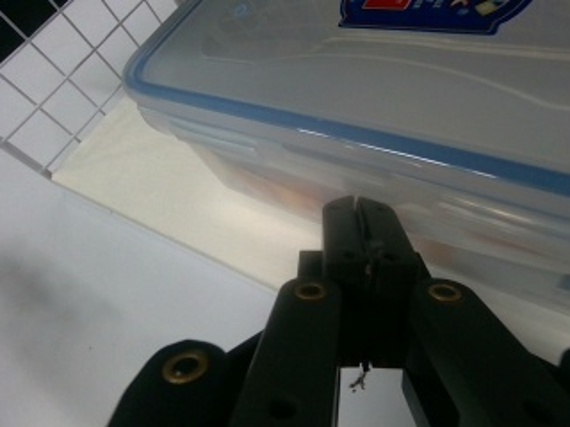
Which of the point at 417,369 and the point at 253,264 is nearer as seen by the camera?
the point at 417,369

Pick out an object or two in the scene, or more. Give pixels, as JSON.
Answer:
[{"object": "wire grid side wall", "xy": [20, 98]}]

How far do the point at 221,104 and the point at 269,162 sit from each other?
0.076ft

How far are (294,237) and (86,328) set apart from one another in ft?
0.377

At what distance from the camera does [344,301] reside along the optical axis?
0.079 metres

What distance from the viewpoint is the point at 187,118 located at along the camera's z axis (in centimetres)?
12.6

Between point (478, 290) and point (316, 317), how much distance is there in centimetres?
8.3

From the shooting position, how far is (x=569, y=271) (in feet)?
0.251

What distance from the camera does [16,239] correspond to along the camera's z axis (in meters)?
0.252

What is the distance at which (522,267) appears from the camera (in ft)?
0.295

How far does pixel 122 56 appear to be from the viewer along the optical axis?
0.339 metres

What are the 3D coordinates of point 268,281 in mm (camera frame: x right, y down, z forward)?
(-7, 28, 158)

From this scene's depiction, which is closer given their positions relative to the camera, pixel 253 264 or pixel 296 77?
pixel 296 77

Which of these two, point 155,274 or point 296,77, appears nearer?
point 296,77

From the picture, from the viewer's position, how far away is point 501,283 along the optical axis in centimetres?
11.2

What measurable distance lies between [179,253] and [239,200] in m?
0.044

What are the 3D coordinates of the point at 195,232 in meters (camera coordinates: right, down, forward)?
(-0.042, 0.009, 0.186)

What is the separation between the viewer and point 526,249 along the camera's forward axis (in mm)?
75
